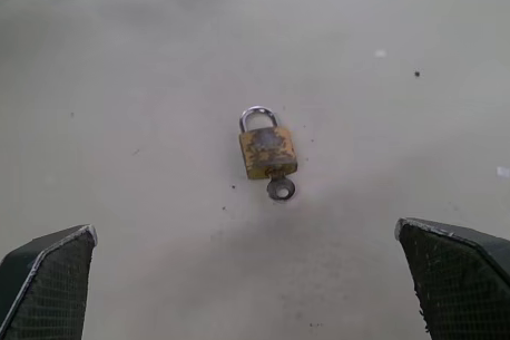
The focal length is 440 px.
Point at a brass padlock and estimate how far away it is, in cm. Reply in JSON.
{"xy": [268, 147], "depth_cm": 20.5}
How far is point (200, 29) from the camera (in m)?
0.282
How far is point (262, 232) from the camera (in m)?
0.195
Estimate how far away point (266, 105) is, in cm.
23.7
